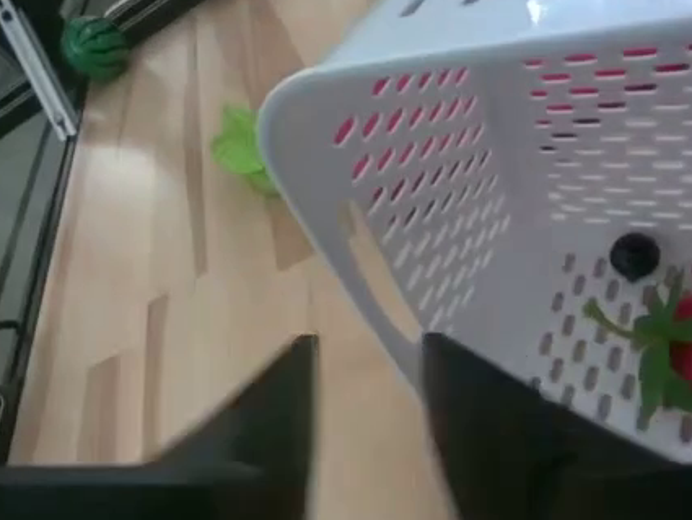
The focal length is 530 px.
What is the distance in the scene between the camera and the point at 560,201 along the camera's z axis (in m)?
0.206

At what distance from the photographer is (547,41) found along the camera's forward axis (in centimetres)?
6.3

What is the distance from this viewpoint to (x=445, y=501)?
0.587 feet

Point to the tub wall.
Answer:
(360, 260)

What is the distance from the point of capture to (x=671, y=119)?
6.43 inches

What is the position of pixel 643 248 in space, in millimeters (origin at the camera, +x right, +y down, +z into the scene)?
(103, -4, 188)

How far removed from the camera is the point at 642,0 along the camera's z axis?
6.1cm

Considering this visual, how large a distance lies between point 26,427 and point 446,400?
29.4 cm

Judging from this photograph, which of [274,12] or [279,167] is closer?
[279,167]

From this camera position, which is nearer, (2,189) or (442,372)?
(442,372)

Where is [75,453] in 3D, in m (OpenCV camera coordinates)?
(-0.140, 0.100, 0.264)

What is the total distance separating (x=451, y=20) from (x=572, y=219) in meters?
0.151

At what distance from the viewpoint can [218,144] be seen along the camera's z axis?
31.0cm

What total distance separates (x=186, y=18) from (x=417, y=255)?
488 millimetres

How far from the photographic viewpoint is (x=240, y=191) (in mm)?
328

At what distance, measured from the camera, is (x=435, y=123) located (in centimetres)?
15.4

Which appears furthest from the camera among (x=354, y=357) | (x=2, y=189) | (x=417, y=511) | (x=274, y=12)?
(x=2, y=189)

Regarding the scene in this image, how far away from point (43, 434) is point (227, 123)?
204mm
